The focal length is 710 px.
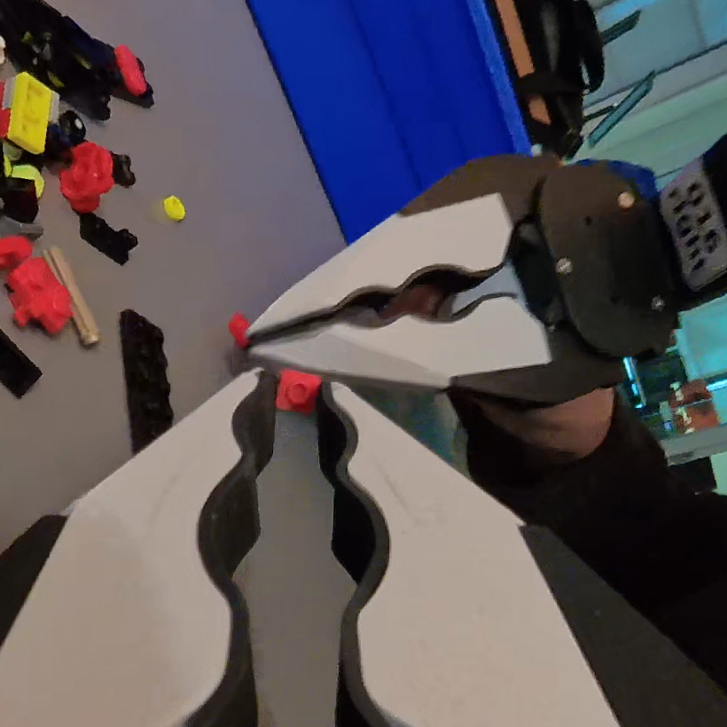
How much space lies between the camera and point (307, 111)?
0.402 meters

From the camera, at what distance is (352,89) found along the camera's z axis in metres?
0.391

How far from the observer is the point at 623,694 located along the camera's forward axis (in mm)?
71

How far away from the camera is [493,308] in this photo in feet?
0.813

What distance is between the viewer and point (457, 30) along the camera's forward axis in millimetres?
367

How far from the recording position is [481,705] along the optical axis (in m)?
0.069

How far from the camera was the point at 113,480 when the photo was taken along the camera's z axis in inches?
3.95

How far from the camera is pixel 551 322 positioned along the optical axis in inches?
10.13
